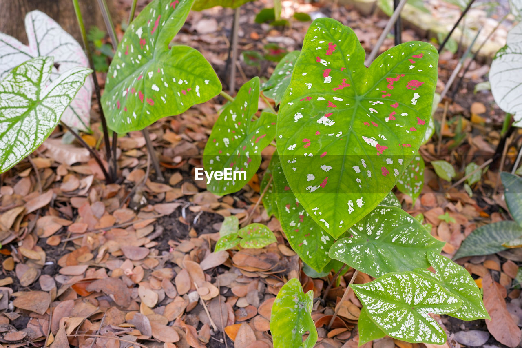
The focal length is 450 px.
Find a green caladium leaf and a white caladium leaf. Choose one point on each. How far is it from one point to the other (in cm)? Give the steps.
Green caladium leaf: pixel (352, 122), depth ≈ 49.3 cm
White caladium leaf: pixel (408, 306), depth ≈ 47.0 cm
Difference in the image plane ≈ 20.0 cm
Depth difference = 49.3 - 47.0 = 2.3 cm
Distance = √(difference in the image plane² + depth difference²) = √(20.0² + 2.3²) = 20.1 cm
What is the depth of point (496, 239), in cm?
71.2
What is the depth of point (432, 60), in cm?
48.5
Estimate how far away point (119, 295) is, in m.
0.635
